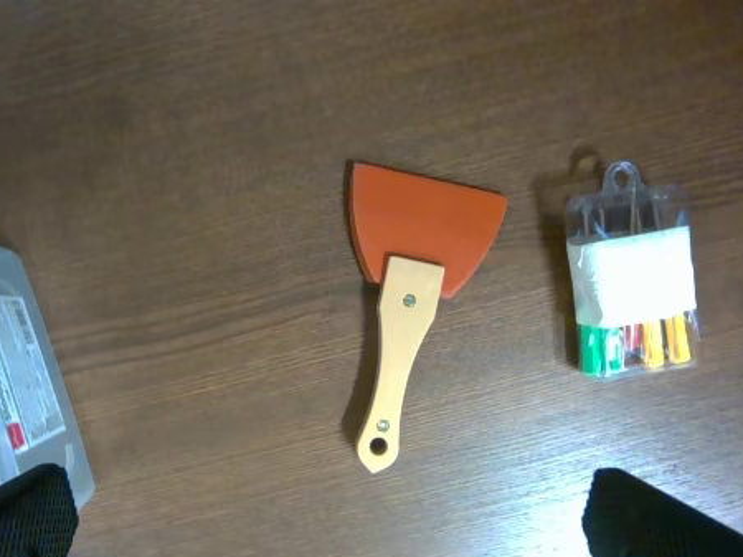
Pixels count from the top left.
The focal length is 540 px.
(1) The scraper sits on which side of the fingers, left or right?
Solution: Should be right.
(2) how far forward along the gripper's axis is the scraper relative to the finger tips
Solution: Estimated 0.214 meters.
